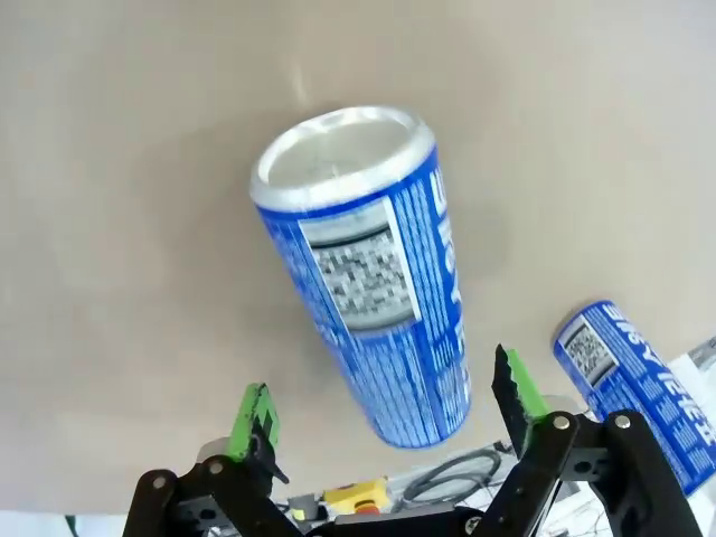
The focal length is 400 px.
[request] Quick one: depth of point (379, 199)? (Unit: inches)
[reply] 3.7in.
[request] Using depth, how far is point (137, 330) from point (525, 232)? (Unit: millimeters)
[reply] 182mm.
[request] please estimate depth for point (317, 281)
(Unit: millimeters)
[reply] 112mm.
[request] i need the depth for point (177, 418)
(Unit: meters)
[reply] 0.199m.
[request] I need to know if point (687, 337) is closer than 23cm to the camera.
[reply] No.
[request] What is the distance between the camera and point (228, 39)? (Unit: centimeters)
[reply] 10.3cm.
